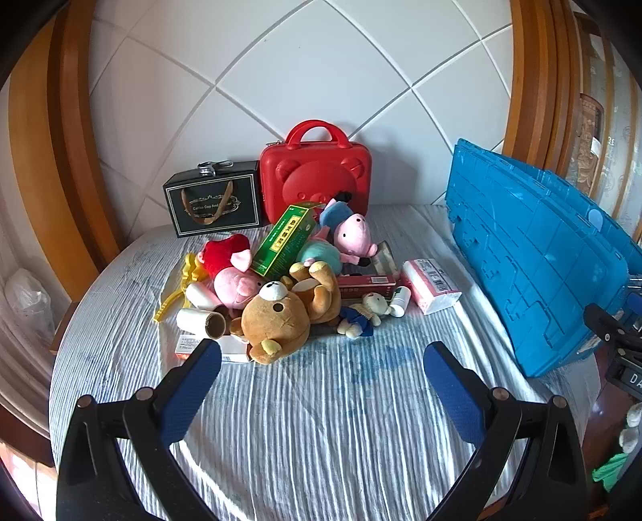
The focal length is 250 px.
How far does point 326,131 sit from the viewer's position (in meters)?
0.63

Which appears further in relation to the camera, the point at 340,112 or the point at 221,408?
the point at 340,112

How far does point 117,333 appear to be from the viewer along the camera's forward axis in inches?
15.39

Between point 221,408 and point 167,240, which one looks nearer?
point 221,408

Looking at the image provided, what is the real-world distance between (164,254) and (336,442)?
2.071 feet

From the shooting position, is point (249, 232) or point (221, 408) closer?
point (221, 408)

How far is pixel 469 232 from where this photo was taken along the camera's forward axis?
54.3 centimetres

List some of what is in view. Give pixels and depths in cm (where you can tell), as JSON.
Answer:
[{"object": "red bear-faced case", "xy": [317, 176], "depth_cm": 57.4}, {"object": "black gift box", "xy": [215, 200], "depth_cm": 61.2}, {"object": "paper roll", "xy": [203, 323], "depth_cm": 37.2}, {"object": "blue crate", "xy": [534, 261]}, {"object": "green box", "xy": [285, 241], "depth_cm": 46.4}, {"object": "tissue pack", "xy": [431, 285], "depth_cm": 44.5}]

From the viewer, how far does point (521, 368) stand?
323 mm

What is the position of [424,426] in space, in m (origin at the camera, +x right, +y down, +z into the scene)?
(0.151, 0.226, 0.283)

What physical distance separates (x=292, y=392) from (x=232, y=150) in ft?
2.12

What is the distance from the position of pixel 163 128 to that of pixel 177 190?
0.22m

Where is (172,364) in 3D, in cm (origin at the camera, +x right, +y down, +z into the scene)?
(-25.8, 16.4, 35.6)

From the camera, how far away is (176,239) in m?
0.66

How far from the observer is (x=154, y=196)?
0.66 meters

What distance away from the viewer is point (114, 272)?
0.54 metres

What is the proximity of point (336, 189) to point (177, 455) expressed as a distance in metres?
0.64

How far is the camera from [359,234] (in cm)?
50.3
